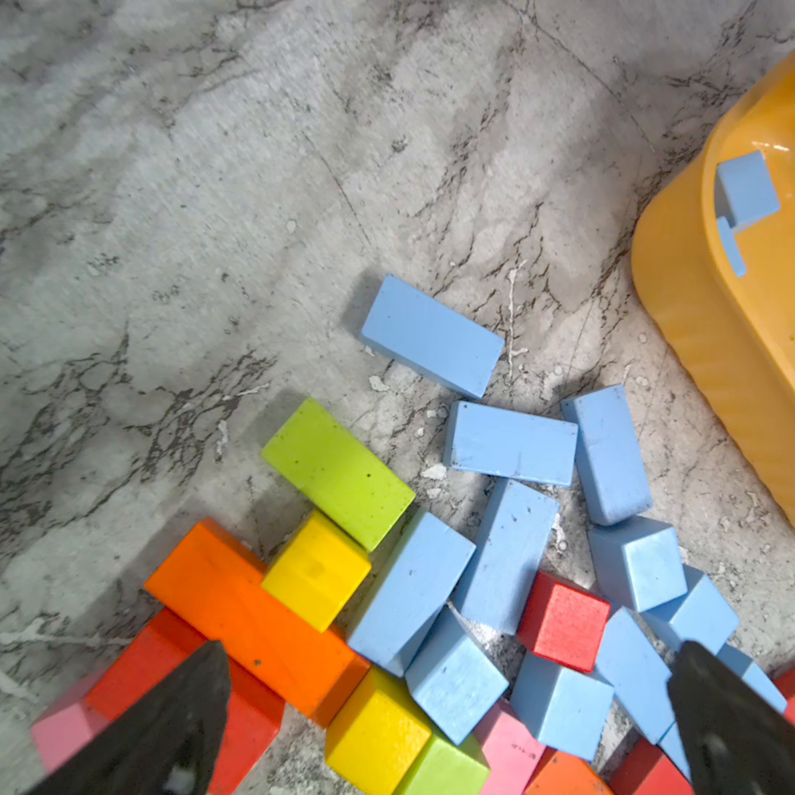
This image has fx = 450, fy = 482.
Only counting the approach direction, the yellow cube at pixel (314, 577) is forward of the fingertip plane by 5.7 cm.
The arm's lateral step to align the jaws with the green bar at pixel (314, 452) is 5.0 cm left.
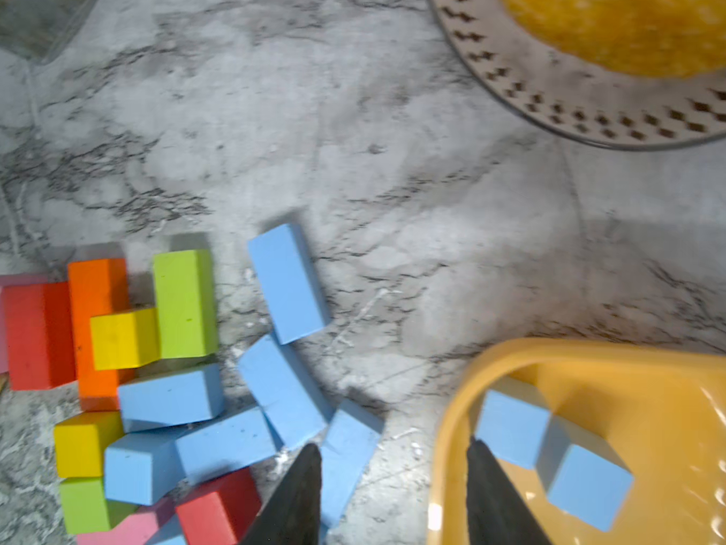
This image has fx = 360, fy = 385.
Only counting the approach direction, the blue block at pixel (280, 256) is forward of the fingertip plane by 12.5 cm.
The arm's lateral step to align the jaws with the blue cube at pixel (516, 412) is 5.7 cm right.
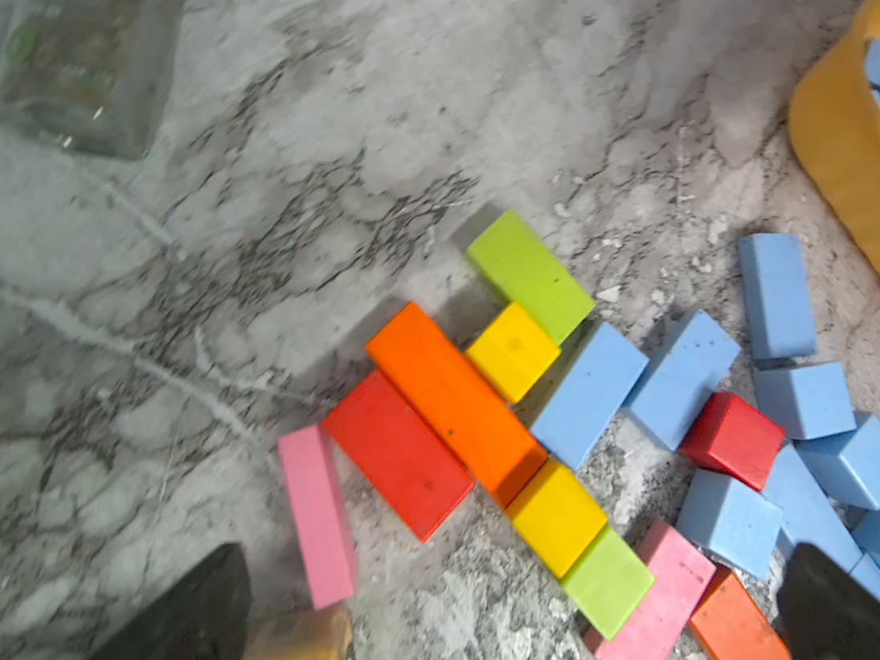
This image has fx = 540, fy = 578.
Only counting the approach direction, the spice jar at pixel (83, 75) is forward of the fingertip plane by 14.5 cm.
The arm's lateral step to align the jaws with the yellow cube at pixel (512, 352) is 0.4 cm right.
